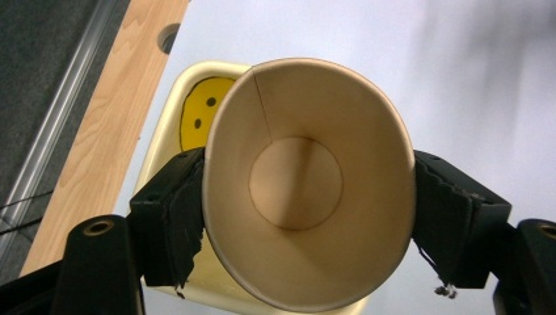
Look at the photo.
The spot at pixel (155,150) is 0.161 m above the table.
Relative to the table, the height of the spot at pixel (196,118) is 0.130 m.
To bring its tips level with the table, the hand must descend 0.226 m.
